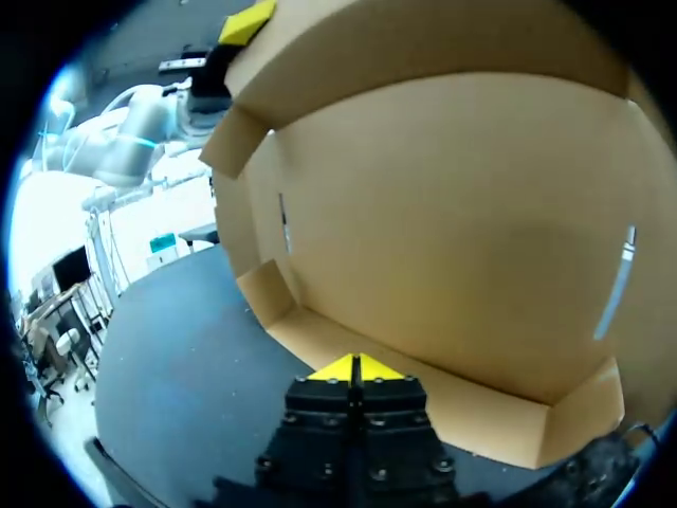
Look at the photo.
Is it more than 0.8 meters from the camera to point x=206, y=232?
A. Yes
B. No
A. Yes

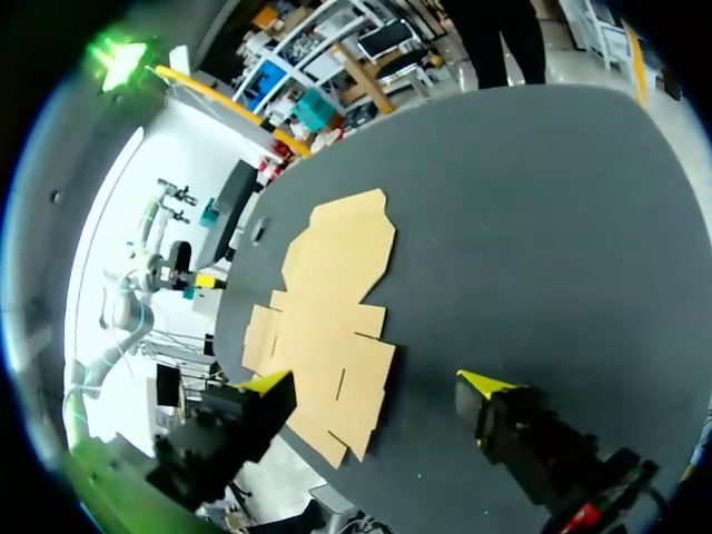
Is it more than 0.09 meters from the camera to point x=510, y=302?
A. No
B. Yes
B. Yes

